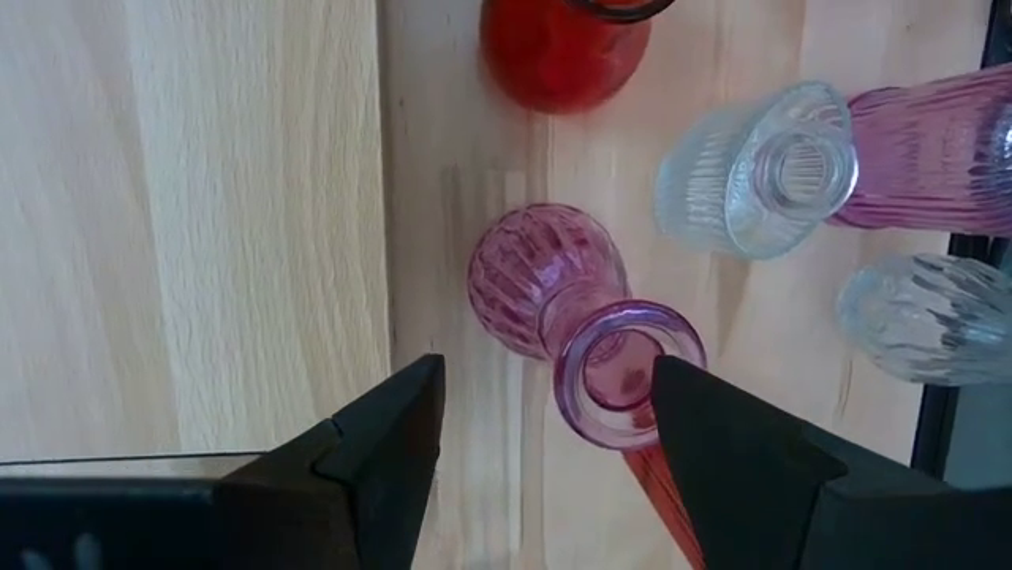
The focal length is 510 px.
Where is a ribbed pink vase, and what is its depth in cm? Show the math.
Position in the image: (933, 127)
Edge pixels: (921, 86), (921, 228)
Size in pixels = 228 - 86 = 142 px
Actual size: about 5.5 cm
Distance from the camera = focal length * actual size / size in pixels = 510 * 5.5 / 142 = 19.8 cm
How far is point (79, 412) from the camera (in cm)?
20.1
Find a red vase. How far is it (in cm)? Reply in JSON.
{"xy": [563, 46], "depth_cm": 17.5}
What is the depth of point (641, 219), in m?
0.253
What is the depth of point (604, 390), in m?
0.130
